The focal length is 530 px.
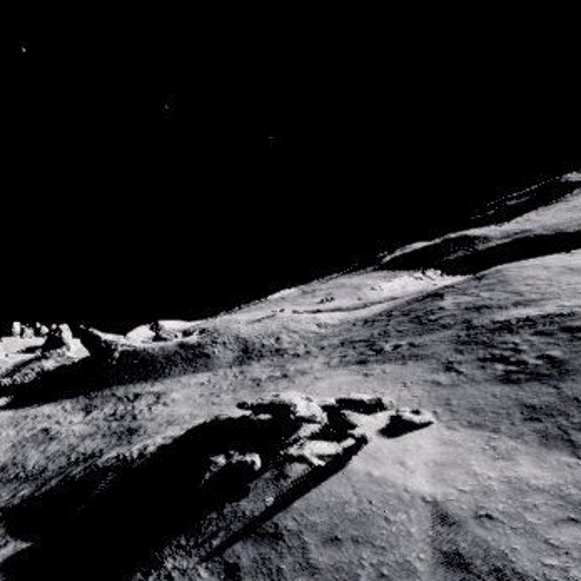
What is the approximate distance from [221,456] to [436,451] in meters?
5.18

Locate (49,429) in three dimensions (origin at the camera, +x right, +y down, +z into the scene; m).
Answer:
(-15.25, 9.00, 34.22)

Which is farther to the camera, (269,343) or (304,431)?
(269,343)

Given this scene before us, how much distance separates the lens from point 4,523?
17087 mm

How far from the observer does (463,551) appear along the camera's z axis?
870 cm

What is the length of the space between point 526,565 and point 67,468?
1993 centimetres

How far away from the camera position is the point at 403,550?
9.22 meters

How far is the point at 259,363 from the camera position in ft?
117

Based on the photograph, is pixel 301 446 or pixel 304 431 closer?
pixel 301 446

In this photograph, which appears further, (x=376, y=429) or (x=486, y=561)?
(x=376, y=429)

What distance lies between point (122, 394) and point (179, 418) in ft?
48.5

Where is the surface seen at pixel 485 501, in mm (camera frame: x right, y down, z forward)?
(3639, 3972, 9693)

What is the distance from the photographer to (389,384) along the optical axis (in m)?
18.5

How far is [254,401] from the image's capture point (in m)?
16.7

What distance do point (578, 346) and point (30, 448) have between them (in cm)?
2830

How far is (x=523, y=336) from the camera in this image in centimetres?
1881

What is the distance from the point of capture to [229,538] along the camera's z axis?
35.8 ft

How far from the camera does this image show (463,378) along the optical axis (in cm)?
1675

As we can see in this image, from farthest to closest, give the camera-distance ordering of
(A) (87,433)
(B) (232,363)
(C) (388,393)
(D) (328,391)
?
(B) (232,363), (A) (87,433), (D) (328,391), (C) (388,393)

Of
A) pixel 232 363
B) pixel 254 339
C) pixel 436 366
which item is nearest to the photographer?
pixel 436 366

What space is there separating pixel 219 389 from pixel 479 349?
52.7 feet

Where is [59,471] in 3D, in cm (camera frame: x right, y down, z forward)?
(-966, 770, 2253)

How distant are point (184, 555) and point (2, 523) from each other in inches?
383
